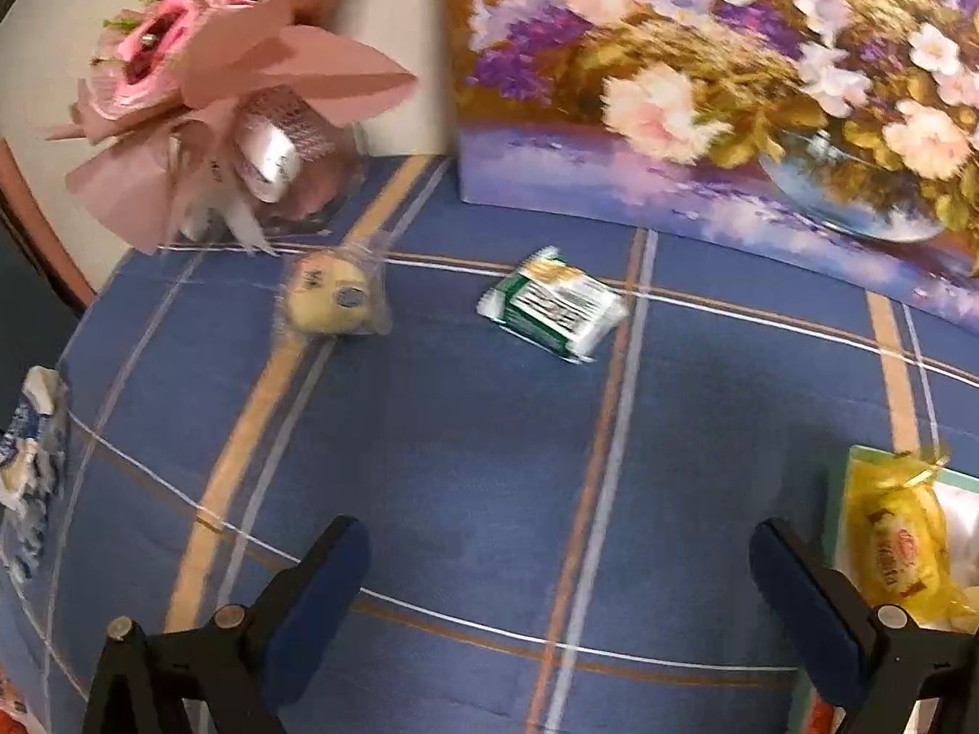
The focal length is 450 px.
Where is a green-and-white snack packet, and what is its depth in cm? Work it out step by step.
Position in the image: (549, 300)
Edges: (510, 275), (598, 341)
Span in pixels = √((598 - 510)² + (341 - 275)²) = 110 px
Actual span ≈ 6.8 cm
Distance = focal length × actual span / span in pixels = 450 × 6.8 / 110 = 27.8 cm
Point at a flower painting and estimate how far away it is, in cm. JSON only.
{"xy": [882, 90], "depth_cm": 19.0}
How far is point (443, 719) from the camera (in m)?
0.17
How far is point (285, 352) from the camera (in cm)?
28.0
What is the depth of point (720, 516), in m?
0.23
